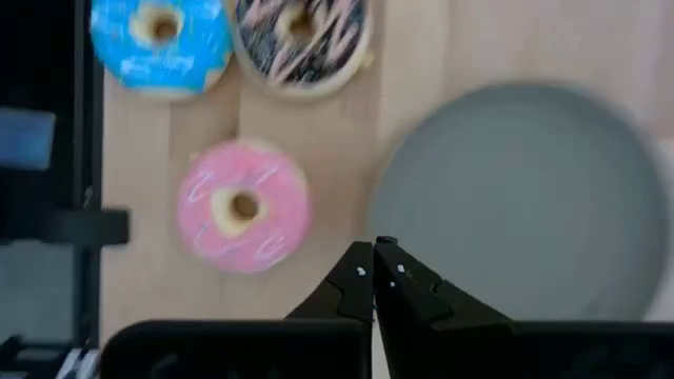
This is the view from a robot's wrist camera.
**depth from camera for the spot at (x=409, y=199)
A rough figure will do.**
23 cm

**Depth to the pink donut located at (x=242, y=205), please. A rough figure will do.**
22 cm

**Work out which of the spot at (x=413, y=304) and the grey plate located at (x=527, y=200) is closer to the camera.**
the spot at (x=413, y=304)

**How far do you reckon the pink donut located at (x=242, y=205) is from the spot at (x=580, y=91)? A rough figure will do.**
24 cm

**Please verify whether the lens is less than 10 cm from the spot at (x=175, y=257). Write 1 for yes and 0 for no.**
0

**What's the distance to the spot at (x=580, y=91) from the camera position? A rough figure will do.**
23 cm

